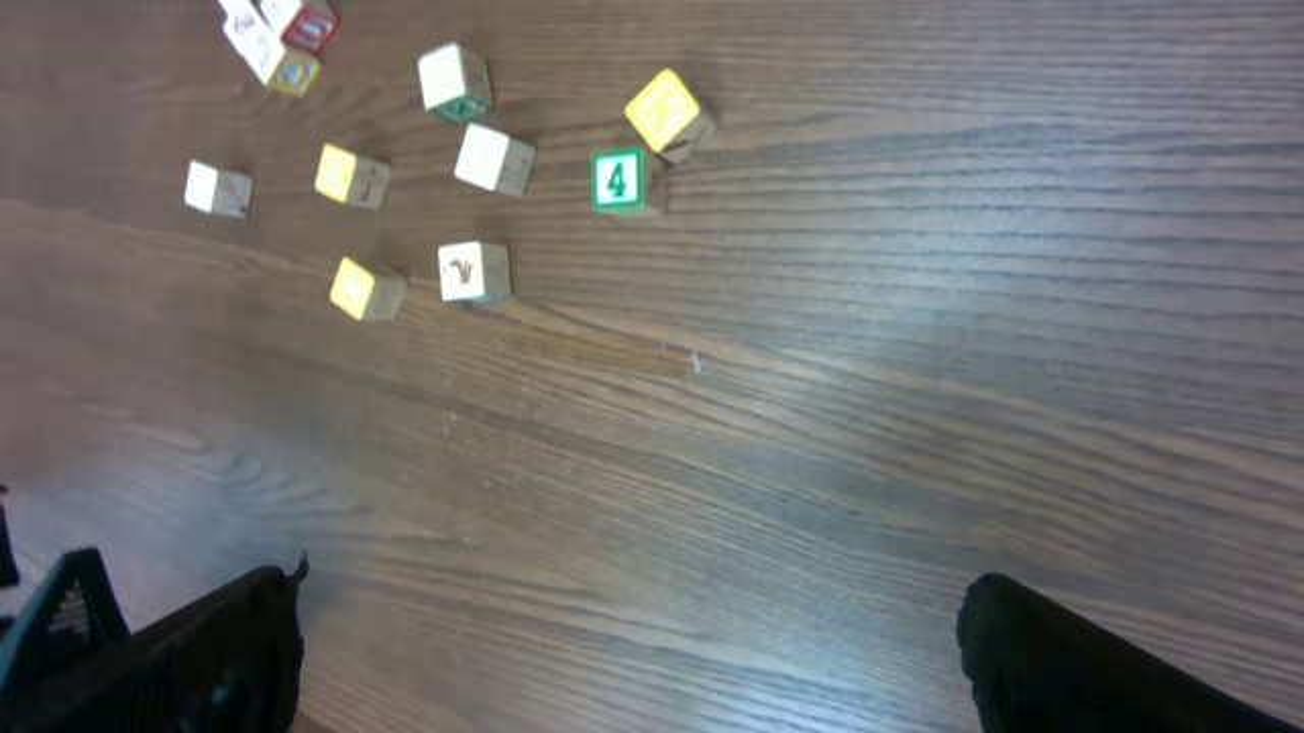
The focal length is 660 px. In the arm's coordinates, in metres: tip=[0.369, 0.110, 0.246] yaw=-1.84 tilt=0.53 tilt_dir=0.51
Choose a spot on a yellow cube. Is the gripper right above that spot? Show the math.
Yellow cube: at (369, 288)
Where the gripper would land: (843, 405)
Gap right in the picture ≈ -0.283 m
Gap up in the picture ≈ 0.063 m
Picture right, in the arm's axes = (cos(yaw), sin(yaw)) = (cos(-1.84), sin(-1.84)) = (-0.266, -0.964)
Picture up, in the arm's axes = (-sin(yaw), cos(yaw)) = (0.964, -0.266)
Move = gap right × picture right + gap up × picture up = -0.283 × (-0.266, -0.964) + 0.063 × (0.964, -0.266) = (0.136, 0.256) m
New position = tip + move = (0.369, 0.110) + (0.136, 0.256) = (0.505, 0.366) m
Length of the move = √(0.136² + 0.256²) = 0.290 m
Lined up (within 0.02 m)? 0.290 ≥ 0.02, so no
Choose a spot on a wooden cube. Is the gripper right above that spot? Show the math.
Wooden cube: at (496, 161)
Where the gripper would land: (843, 405)
Gap right in the picture ≈ -0.187 m
Gap up in the picture ≈ 0.131 m
Picture right, in the arm's axes = (cos(yaw), sin(yaw)) = (cos(-1.84), sin(-1.84)) = (-0.266, -0.964)
Picture up, in the arm's axes = (-sin(yaw), cos(yaw)) = (0.964, -0.266)
Move = gap right × picture right + gap up × picture up = -0.187 × (-0.266, -0.964) + 0.131 × (0.964, -0.266) = (0.176, 0.145) m
New position = tip + move = (0.369, 0.110) + (0.176, 0.145) = (0.545, 0.255) m
Length of the move = √(0.176² + 0.145²) = 0.228 m
Lined up (within 0.02 m)? 0.228 ≥ 0.02, so no
